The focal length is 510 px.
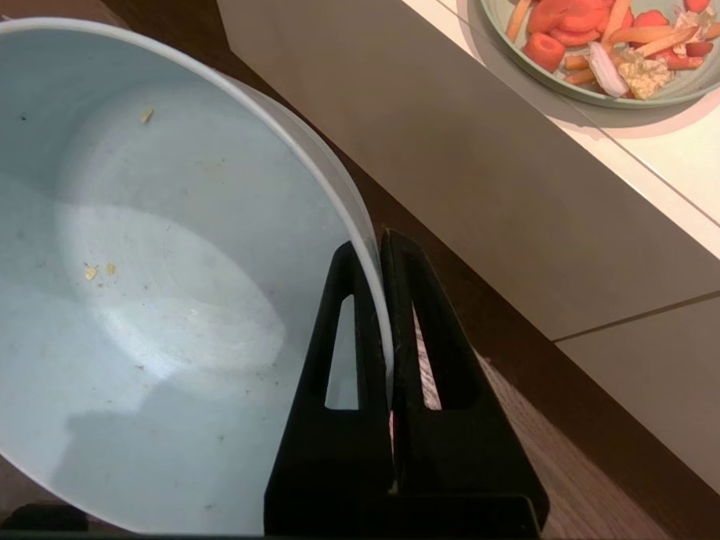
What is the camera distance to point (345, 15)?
42.8cm

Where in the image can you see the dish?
(93, 284)

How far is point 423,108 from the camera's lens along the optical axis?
1.464ft

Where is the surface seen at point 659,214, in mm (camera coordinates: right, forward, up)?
(193, 334, 36)

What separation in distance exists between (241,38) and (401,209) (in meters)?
0.32

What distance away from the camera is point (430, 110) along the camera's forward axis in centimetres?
44.0

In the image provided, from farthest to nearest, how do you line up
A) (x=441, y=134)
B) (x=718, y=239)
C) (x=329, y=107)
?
1. (x=329, y=107)
2. (x=441, y=134)
3. (x=718, y=239)

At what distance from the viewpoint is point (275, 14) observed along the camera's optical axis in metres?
0.52

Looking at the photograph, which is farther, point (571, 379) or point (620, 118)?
point (571, 379)

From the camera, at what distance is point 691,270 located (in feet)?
1.15

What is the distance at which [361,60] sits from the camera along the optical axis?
1.515 feet

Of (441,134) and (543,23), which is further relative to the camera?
(441,134)

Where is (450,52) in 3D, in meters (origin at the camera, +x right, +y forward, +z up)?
(0.065, 0.367, 0.157)

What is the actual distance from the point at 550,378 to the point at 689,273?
1.271 feet

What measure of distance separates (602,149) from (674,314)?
152 mm

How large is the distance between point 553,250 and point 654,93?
15.7 centimetres

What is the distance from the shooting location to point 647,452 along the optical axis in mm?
691

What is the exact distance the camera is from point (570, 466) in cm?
68.3
